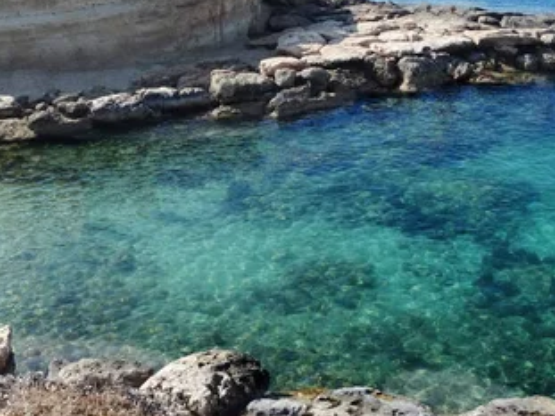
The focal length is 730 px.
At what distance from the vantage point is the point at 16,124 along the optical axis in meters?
25.7

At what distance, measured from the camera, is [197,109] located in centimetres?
2825

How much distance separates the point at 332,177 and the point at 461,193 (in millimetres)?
3807

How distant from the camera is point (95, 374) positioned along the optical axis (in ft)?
39.2

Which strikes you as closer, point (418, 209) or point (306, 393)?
point (306, 393)

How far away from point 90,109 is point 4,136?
3.16m

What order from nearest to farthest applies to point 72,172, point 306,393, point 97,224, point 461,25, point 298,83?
1. point 306,393
2. point 97,224
3. point 72,172
4. point 298,83
5. point 461,25

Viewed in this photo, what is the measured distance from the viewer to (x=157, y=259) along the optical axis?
1758 cm

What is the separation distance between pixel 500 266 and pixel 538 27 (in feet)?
81.2

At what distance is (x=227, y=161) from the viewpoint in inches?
928

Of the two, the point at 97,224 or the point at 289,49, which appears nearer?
the point at 97,224

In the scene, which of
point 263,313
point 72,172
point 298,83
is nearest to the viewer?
point 263,313

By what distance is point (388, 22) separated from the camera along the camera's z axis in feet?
126

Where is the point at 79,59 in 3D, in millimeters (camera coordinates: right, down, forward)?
(-8665, -6475, 31095)

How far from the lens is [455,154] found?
23892 millimetres

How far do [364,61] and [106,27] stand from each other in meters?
11.5

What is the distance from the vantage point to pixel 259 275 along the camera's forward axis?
16.8 m

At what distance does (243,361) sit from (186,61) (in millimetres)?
22917

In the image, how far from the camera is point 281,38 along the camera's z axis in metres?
34.9

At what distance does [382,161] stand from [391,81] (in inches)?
351

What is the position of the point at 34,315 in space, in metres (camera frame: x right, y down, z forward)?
(-5.14, 2.25, 15.45)

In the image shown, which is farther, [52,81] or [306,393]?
[52,81]

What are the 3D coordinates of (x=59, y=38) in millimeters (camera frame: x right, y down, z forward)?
(-9396, -7309, 30583)
